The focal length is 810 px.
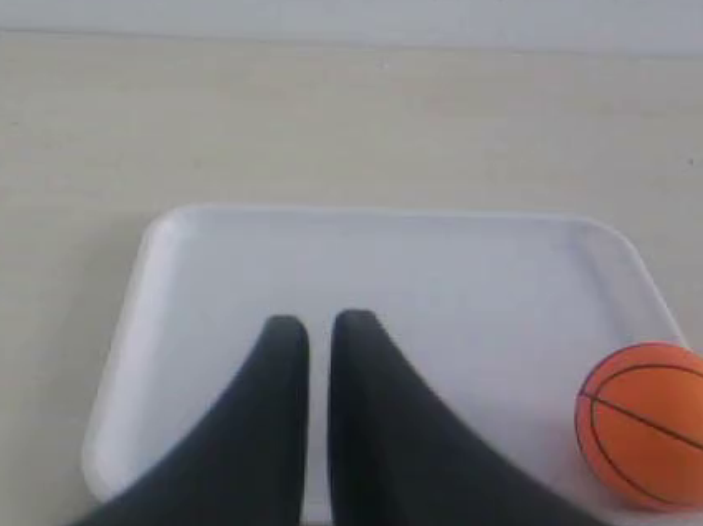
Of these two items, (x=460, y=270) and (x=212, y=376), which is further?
(x=460, y=270)

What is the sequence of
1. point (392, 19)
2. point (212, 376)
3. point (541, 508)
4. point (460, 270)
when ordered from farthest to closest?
point (392, 19), point (460, 270), point (212, 376), point (541, 508)

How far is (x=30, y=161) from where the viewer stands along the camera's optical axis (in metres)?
0.508

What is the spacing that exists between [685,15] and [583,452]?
0.451 meters

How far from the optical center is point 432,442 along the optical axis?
0.268 feet

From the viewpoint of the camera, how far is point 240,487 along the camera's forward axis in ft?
0.236

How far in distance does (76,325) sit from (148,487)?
0.342 m

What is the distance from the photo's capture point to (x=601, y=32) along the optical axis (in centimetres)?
66.1

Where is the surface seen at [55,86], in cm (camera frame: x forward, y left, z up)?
(58.8, 21.9, 13.0)

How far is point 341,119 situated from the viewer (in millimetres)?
571

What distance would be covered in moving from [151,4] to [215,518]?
0.647 m

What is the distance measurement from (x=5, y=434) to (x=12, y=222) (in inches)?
6.12

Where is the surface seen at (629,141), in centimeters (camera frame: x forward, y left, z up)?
(56.6, -19.1, 8.4)

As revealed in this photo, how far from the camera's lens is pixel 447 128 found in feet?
1.864

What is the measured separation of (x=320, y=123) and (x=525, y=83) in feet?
0.578

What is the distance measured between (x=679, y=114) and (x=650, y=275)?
0.206 metres

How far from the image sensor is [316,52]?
663 millimetres

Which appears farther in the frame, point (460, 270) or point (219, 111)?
point (219, 111)

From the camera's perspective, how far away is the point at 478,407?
366mm

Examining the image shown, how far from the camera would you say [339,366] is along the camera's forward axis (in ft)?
0.339

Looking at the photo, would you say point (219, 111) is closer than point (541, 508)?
No

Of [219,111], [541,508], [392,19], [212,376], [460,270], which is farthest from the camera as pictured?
[392,19]

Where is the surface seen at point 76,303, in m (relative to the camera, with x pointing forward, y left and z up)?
(0.406, 0.137, -0.020)
